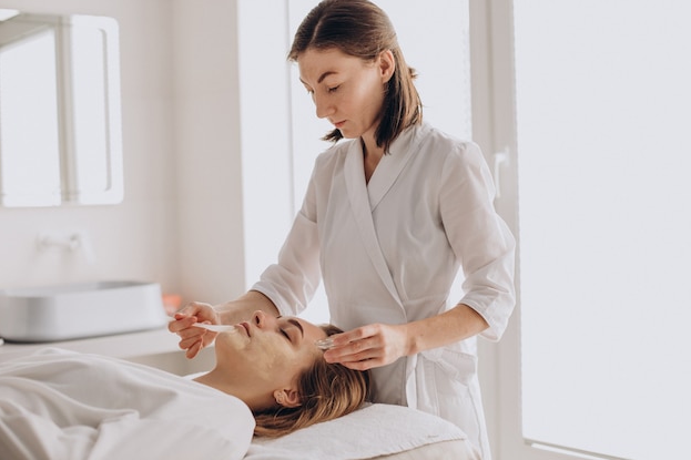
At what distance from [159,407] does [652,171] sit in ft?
4.06

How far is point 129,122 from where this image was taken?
3372mm

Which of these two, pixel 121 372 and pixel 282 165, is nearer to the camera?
pixel 121 372

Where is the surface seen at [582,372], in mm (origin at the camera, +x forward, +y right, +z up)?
(2156, 608, -366)

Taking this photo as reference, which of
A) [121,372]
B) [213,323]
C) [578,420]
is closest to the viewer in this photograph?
[121,372]

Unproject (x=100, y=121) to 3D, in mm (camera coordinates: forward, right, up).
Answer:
(3303, -961, 426)

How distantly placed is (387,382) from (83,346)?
54.4 inches

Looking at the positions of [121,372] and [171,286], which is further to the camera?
[171,286]

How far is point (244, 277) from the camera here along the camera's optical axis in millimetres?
3059

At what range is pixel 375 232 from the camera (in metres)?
1.73

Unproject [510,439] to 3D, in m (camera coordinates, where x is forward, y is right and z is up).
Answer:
(2.34, 0.46, -0.58)

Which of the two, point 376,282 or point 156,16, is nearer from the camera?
point 376,282

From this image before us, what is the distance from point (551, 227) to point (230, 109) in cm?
137

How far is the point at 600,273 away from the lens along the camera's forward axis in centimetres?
210

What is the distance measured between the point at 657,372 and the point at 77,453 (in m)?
1.33

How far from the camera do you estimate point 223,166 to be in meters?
3.16

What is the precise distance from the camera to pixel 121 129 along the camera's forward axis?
3350mm

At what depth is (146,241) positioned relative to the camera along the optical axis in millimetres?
3430

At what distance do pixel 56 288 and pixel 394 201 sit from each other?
75.1 inches

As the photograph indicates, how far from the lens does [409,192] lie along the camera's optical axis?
1.70m

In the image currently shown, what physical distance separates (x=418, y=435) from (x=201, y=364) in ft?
5.45

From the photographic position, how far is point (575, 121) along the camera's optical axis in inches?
84.9

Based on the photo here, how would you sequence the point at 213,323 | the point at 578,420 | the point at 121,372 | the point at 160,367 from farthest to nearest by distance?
the point at 160,367 → the point at 578,420 → the point at 213,323 → the point at 121,372
